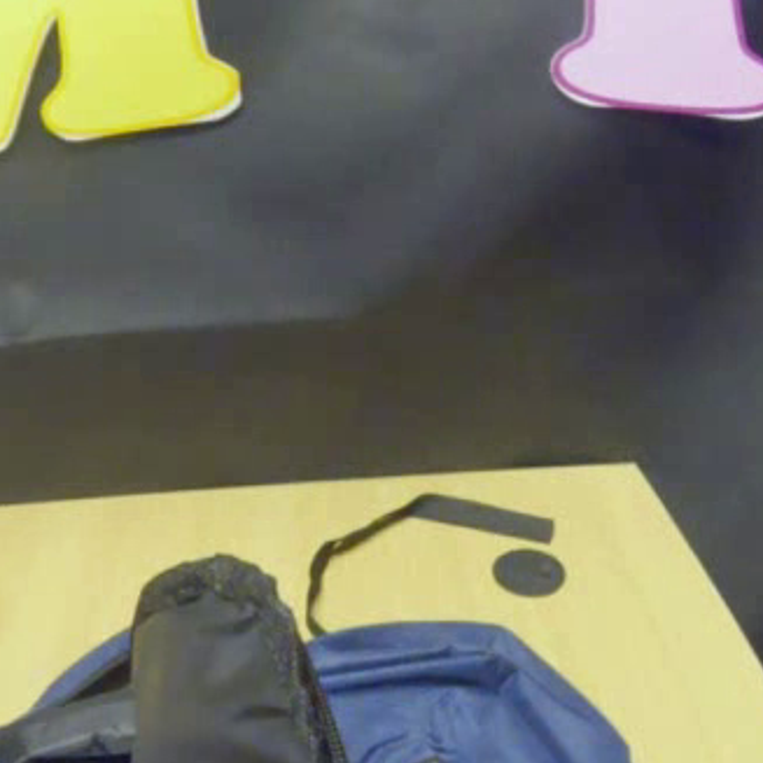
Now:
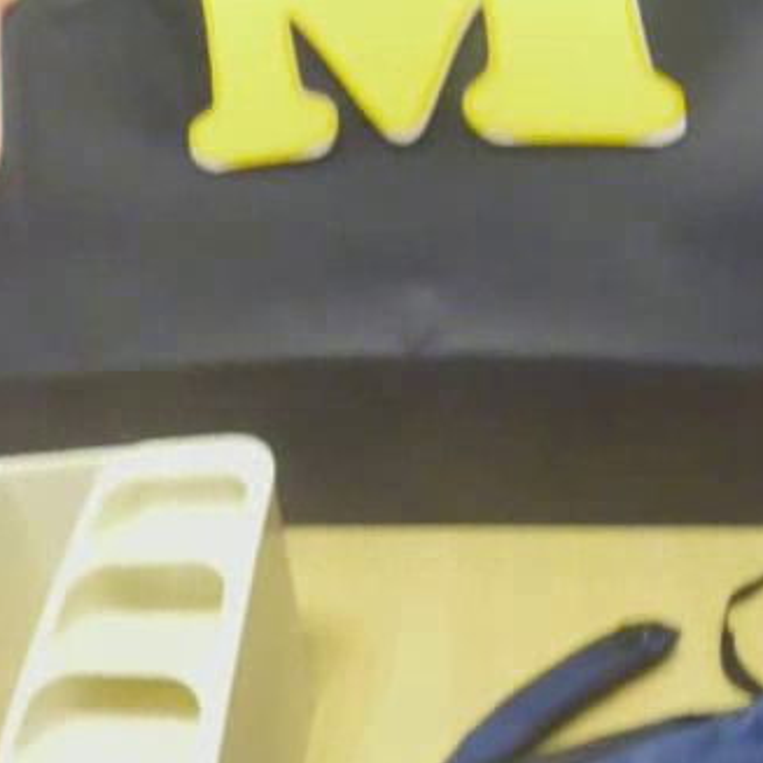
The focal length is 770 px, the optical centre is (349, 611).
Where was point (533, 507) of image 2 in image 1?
[153, 471]
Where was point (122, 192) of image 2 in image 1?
out of view
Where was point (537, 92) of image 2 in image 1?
[102, 90]
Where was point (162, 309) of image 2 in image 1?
out of view
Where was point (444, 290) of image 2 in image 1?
[35, 282]
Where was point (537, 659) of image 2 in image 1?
[132, 613]
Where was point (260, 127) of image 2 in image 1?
out of view
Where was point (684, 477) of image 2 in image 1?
[288, 431]
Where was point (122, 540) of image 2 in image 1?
out of view
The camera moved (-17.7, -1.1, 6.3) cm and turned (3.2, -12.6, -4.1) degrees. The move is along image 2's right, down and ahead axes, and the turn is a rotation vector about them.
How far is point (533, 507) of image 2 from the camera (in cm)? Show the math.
In image 1: (153, 471)
Lens distortion: too large to triangulate
Depth ≈ 65.1 cm
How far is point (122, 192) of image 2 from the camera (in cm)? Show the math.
In image 1: out of view, so can't triangulate
Depth ≈ 52.0 cm
